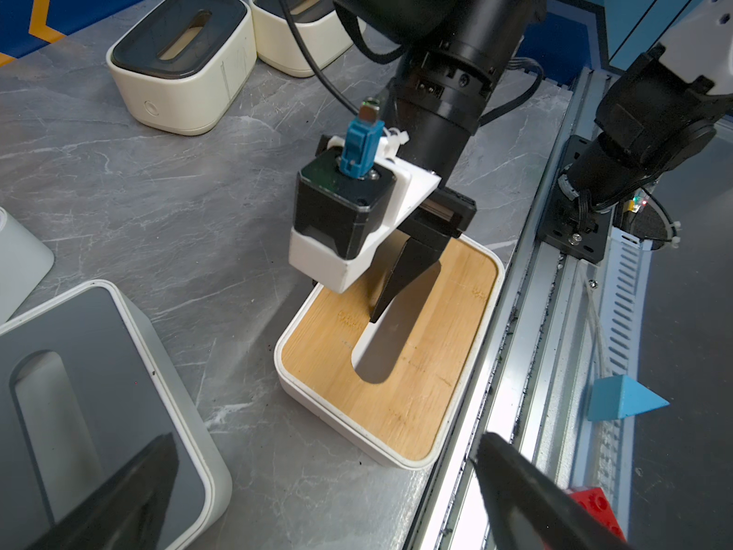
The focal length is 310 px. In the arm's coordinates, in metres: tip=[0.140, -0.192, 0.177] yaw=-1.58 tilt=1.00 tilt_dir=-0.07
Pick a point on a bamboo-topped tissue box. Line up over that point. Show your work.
Bamboo-topped tissue box: pixel (414, 382)
Going straight down, the gripper lands at: (311, 461)
Offset right in the image ≈ 0.067 m
Offset up in the image ≈ 0.043 m
Image right, in the arm's axes = (cos(yaw), sin(yaw)) = (cos(-1.58), sin(-1.58)) = (-0.009, -1.000)
Image up, in the arm's axes = (-sin(yaw), cos(yaw)) = (1.000, -0.009)
Move = offset right * image right + offset up * image up = 0.067 * (-0.009, -1.000) + 0.043 * (1.000, -0.009) = (0.042, -0.067) m
Goal = tip + move = (0.140, -0.192) + (0.042, -0.067) = (0.182, -0.259) m
Length of the move = sqrt(0.042^2 + (-0.067)^2) = 0.079 m
Lined up before moving (within 0.02 m)? 0.079 >= 0.02, so no
